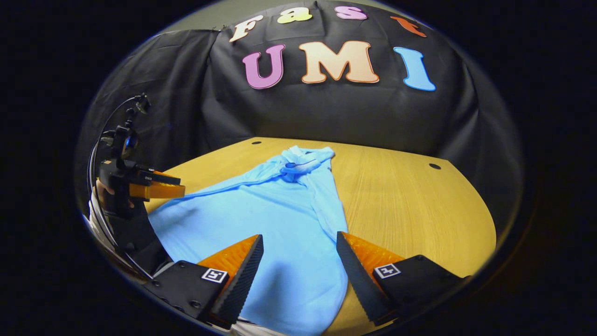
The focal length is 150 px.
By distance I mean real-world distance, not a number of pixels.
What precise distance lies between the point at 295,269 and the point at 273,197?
178 mm

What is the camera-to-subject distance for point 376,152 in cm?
56.4

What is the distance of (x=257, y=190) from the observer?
1.097ft

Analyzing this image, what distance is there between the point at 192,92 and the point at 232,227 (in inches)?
40.20

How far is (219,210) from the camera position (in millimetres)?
279

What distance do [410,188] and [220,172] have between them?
556mm

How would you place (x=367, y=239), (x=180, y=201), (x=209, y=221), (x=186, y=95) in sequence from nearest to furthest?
(x=367, y=239) → (x=209, y=221) → (x=180, y=201) → (x=186, y=95)

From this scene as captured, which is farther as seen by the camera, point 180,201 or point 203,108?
point 203,108

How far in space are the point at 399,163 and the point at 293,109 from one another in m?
0.562

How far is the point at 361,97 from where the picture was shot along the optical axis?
1.790ft

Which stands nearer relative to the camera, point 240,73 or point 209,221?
point 209,221

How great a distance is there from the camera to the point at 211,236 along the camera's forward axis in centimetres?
21.1

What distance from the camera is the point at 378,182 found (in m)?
0.341

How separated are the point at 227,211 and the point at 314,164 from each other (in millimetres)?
262

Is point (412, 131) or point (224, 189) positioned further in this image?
point (412, 131)

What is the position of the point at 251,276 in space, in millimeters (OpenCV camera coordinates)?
(-37, 92, 84)

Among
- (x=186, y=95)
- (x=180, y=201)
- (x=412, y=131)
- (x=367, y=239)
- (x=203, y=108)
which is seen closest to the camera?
(x=367, y=239)

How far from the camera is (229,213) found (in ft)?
0.896

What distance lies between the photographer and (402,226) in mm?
199

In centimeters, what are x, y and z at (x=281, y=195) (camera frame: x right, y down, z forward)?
(-3.8, 5.8, 31.8)

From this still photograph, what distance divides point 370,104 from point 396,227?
0.587 metres

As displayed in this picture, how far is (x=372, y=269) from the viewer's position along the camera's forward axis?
71mm

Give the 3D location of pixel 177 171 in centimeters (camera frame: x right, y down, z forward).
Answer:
(-48.5, 0.0, 45.2)
